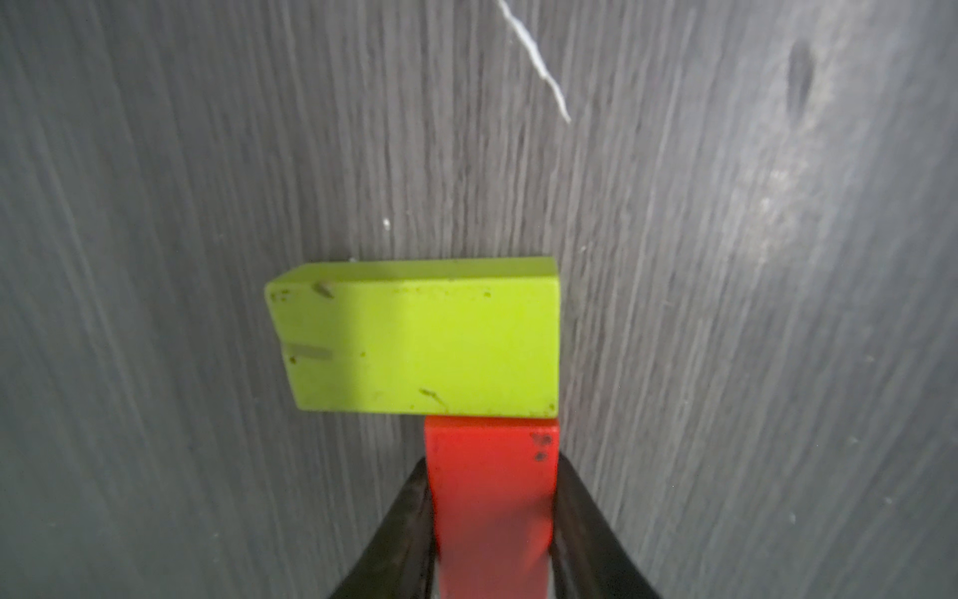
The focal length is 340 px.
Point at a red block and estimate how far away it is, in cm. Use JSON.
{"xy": [493, 493], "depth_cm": 7.8}
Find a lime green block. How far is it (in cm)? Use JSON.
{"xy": [414, 337], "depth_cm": 6.8}
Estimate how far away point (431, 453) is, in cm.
7.6
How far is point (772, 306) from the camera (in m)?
0.071
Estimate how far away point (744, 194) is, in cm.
6.5
